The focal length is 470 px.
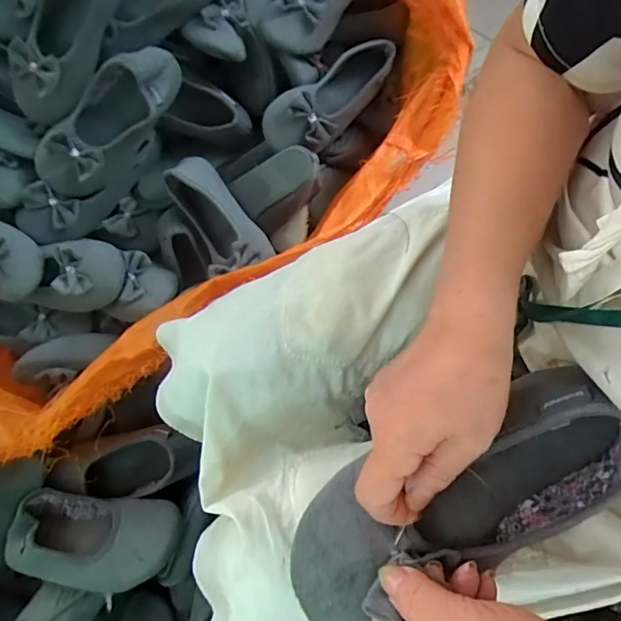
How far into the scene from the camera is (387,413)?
26.3 cm

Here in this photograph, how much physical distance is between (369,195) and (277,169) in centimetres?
15.4

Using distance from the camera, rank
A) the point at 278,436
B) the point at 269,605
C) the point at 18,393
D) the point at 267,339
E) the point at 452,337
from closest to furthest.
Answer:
1. the point at 452,337
2. the point at 269,605
3. the point at 267,339
4. the point at 278,436
5. the point at 18,393

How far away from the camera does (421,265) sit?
38.1cm

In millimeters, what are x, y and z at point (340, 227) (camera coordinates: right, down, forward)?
(36, -102, 575)

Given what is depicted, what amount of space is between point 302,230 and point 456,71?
0.301 m

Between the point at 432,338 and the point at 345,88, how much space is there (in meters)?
0.572

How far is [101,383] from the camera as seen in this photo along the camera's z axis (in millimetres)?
557

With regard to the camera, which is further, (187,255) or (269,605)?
(187,255)

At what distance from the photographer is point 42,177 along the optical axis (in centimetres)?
67.1

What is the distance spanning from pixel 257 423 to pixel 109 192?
50.4 centimetres

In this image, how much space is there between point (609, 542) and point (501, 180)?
0.249 m

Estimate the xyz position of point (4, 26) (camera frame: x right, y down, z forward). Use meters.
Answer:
(-0.489, -0.453, 0.750)

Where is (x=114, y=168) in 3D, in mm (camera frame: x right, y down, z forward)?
(-293, -212, 699)

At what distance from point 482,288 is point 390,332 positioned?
12.6 cm

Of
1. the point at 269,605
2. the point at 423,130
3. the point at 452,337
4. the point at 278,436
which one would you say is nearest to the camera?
the point at 452,337

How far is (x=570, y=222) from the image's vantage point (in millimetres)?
299

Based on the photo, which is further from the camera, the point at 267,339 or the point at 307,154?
the point at 307,154

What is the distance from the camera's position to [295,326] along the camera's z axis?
36.9 cm

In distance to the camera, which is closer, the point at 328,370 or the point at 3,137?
the point at 328,370

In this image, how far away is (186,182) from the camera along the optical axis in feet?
2.160

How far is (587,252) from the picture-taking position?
22.8 centimetres

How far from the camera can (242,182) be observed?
696mm
